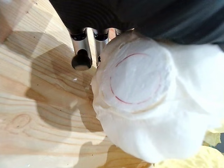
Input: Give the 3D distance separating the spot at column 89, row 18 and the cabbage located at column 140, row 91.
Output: They're about 54 mm apart.
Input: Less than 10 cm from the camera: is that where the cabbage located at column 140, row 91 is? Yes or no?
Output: Yes
